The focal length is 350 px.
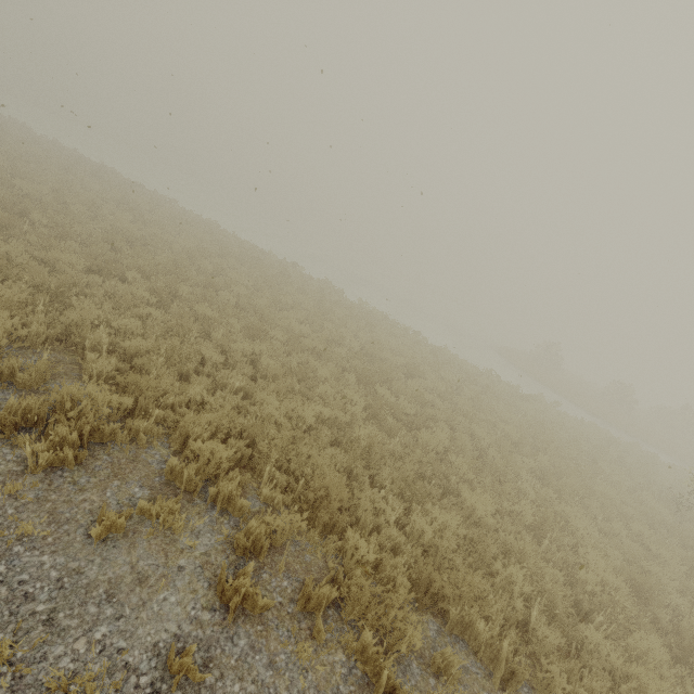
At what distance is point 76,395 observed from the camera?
4.28m

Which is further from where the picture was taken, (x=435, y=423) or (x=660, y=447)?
(x=660, y=447)

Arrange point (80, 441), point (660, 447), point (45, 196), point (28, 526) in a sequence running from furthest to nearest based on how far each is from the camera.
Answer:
point (660, 447) → point (45, 196) → point (80, 441) → point (28, 526)

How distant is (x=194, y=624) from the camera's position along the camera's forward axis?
3.11m

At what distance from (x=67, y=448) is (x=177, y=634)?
7.45 feet

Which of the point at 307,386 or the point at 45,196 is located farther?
the point at 45,196

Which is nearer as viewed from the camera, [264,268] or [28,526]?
[28,526]

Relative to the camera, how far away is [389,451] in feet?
23.4

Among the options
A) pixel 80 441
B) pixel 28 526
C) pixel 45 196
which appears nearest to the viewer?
pixel 28 526

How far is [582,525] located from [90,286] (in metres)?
12.0

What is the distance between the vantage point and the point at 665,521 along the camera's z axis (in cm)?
936

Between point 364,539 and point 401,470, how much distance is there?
176cm

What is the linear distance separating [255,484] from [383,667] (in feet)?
8.47

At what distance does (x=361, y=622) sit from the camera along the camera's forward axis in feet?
11.3

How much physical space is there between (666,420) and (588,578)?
111 feet

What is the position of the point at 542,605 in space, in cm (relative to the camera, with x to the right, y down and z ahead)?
(282, 372, 499)

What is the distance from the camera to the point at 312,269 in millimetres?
27312

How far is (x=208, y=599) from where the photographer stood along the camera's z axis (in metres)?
3.33

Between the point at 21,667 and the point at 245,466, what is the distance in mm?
3028

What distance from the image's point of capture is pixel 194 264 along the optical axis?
12.8 m

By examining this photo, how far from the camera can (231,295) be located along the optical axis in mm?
11062

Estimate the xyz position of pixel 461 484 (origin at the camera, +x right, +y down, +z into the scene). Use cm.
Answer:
(228, 273, 691)
